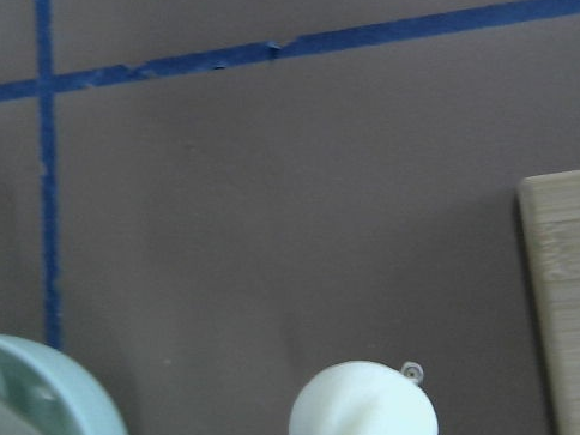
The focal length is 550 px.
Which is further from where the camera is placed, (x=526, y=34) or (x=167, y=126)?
(x=167, y=126)

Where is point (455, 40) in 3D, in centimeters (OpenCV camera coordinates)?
(7.5, -8.1, 24.4)

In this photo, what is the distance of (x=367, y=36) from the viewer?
25.6cm

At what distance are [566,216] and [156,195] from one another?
0.19m

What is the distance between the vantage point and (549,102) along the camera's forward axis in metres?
0.23

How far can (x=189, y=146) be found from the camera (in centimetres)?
27.8

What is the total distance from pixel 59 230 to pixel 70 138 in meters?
0.05

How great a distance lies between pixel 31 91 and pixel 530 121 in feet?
0.84

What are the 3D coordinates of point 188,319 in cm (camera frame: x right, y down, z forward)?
(-4.9, 4.9, 27.4)

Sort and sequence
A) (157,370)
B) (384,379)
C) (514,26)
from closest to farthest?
1. (384,379)
2. (514,26)
3. (157,370)

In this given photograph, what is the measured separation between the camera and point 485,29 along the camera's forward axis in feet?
0.79

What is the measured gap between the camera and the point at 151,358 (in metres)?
0.28

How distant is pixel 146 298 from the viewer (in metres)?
0.28

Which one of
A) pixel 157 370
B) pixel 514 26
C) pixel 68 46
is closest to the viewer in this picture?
pixel 514 26

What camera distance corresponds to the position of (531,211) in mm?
218

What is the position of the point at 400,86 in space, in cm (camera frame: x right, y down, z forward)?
(5.1, -6.0, 25.0)

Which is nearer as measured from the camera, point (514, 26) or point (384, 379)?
point (384, 379)

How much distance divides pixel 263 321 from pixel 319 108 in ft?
0.34

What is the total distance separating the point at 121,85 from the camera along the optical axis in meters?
0.29

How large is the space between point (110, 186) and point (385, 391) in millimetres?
191

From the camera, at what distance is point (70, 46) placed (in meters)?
0.30

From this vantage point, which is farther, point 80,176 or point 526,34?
point 80,176

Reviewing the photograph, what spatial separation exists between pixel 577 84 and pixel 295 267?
0.488 ft
